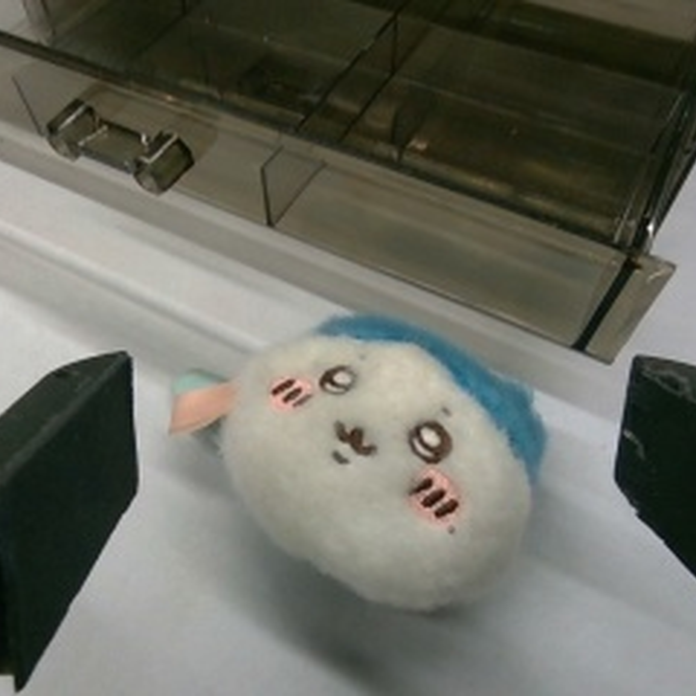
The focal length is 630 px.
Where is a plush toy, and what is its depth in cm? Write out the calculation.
Pixel: (390, 471)
Opposite edges: (240, 371), (519, 537)
Size in pixels = sqrt((519 - 240)^2 + (537 - 371)^2) = 325 px
Actual size: about 5.9 cm
Distance from the camera = focal length * actual size / size in pixels = 630 * 5.9 / 325 = 11.4 cm
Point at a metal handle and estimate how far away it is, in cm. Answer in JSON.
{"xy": [117, 143], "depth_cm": 14.1}
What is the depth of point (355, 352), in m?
0.121
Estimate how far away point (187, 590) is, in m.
0.130
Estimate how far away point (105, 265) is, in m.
0.183
